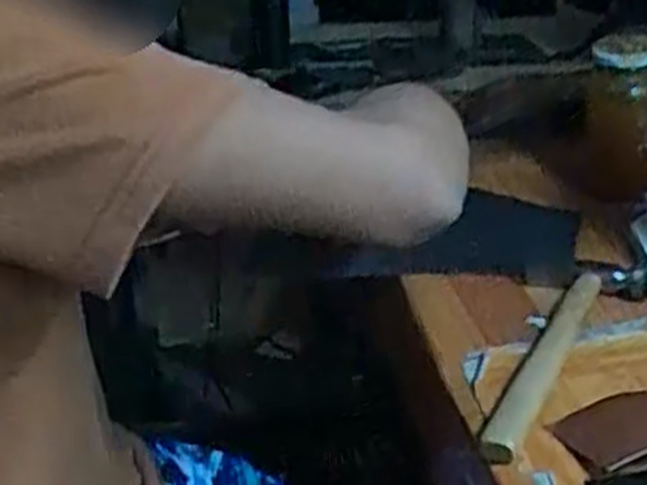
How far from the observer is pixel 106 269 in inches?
21.27

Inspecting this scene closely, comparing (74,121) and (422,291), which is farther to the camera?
(422,291)

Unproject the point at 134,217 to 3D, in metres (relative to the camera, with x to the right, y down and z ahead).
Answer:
(-0.093, -0.012, 0.508)

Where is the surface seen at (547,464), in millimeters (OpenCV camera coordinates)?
(132, 132, 576)

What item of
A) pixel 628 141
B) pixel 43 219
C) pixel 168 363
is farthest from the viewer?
pixel 168 363

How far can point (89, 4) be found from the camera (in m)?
0.60

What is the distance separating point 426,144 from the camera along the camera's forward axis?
0.57 meters

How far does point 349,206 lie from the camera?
0.62 metres

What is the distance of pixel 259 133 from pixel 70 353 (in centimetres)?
27.2

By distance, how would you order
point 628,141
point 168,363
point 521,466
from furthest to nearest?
point 168,363 > point 628,141 > point 521,466

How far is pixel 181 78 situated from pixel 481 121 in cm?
57.4

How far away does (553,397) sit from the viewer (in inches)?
25.50

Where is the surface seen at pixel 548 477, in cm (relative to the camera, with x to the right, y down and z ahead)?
(13.0, 13.6, 56.4)

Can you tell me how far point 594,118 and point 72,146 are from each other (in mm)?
583

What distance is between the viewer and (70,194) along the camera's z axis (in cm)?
50.8

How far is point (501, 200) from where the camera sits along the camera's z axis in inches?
37.04

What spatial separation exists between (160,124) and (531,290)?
1.251ft

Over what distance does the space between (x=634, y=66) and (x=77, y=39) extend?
1.634 feet

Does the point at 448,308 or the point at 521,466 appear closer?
the point at 521,466

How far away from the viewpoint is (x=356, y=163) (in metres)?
0.55

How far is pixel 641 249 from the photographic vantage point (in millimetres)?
779

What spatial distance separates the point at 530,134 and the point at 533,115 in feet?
0.11

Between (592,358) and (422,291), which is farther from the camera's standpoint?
(422,291)
